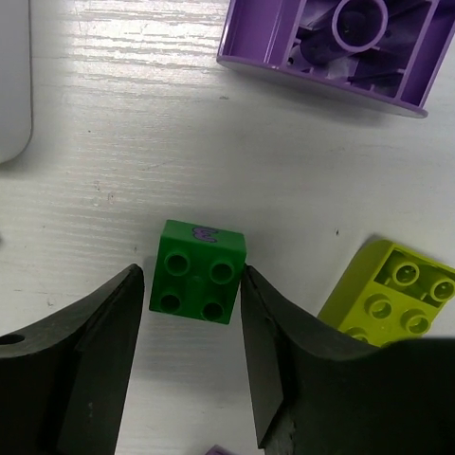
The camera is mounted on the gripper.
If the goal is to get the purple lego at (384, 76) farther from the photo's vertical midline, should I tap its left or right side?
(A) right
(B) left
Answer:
B
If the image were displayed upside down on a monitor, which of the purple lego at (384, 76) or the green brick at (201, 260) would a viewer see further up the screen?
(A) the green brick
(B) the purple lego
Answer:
A
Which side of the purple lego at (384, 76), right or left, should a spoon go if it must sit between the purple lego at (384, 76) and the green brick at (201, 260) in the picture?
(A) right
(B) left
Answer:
B
